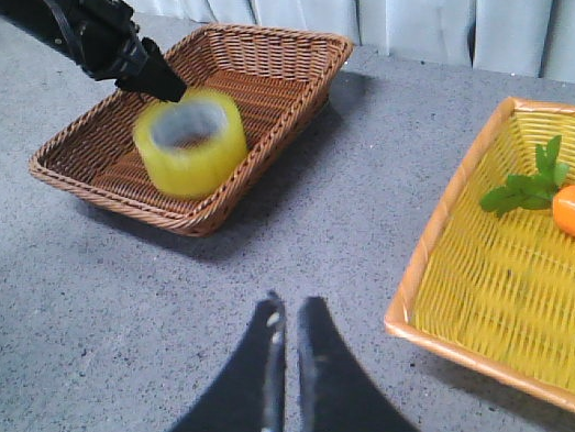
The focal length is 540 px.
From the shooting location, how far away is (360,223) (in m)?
0.520

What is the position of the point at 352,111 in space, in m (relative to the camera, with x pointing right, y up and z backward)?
(0.079, 0.127, -0.652)

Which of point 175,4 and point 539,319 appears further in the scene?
point 175,4

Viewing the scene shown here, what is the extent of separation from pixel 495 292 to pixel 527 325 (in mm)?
34

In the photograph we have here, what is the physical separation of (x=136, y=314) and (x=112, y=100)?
0.281m

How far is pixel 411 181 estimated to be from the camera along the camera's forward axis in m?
0.549

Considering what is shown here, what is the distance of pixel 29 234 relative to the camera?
58.7cm

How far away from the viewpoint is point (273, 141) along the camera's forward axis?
52.9 cm

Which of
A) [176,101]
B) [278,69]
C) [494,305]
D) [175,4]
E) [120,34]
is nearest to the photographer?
[494,305]

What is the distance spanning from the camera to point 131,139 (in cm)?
65.4

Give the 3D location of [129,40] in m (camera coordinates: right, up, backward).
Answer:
(-0.143, 0.159, -0.480)

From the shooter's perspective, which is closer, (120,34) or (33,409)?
(33,409)

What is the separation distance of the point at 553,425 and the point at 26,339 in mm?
426

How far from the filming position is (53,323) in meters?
0.495

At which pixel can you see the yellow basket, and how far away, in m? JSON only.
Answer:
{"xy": [499, 311], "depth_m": 0.419}

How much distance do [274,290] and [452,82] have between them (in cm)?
36.4

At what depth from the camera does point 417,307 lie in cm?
37.9

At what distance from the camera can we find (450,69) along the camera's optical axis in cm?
68.2
